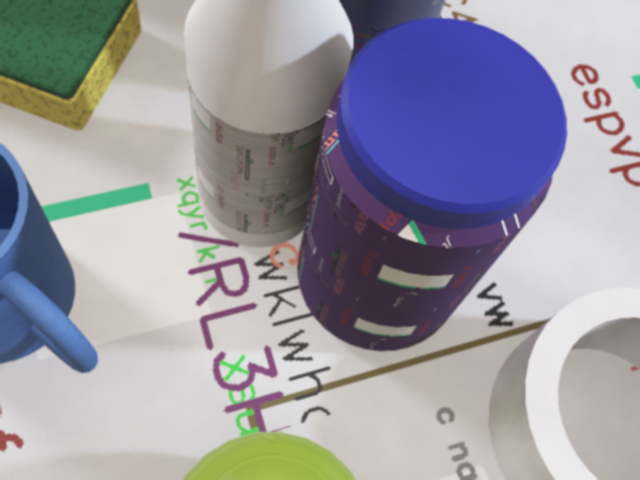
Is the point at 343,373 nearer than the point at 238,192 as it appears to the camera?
No

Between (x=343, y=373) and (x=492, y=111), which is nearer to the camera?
(x=492, y=111)

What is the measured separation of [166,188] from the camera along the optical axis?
373mm

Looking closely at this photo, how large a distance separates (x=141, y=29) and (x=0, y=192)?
0.441ft

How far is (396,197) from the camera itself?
0.224 meters

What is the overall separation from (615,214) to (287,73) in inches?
8.72

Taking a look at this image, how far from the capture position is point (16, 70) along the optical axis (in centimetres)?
35.2

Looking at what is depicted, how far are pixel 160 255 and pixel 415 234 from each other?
0.531ft

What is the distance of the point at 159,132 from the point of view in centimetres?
38.5

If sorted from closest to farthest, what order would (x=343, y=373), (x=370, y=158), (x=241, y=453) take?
(x=370, y=158) < (x=241, y=453) < (x=343, y=373)

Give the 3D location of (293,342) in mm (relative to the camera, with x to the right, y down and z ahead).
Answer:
(-12, 47, 348)

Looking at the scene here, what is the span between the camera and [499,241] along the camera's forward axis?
243 mm

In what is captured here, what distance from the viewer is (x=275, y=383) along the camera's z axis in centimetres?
33.9

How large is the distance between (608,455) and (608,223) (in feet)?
0.385

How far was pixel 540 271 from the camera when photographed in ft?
1.232

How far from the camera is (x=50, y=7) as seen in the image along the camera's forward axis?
1.208ft

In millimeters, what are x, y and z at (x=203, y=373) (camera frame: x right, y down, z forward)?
(-52, 59, 338)
